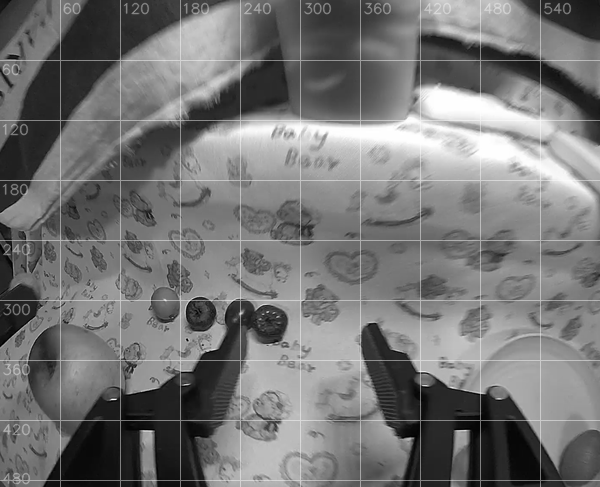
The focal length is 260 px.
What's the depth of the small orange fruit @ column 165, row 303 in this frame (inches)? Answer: 7.9 in
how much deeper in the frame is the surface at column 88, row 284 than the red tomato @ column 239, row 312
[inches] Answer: 2.2 in
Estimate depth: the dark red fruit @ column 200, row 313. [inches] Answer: 7.7 in
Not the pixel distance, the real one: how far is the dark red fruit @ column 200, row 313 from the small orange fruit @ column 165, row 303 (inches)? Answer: 1.5 in
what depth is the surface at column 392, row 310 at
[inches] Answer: 7.4 in
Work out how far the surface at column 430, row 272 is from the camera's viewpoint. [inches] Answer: 6.4 in
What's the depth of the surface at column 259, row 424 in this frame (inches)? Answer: 5.7 in
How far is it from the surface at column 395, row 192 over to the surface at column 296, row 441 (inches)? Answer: 6.5 in
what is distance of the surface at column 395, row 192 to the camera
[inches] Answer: 5.2 in
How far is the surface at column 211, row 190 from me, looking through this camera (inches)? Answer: 6.2 in
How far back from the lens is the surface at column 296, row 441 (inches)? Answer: 5.3 in
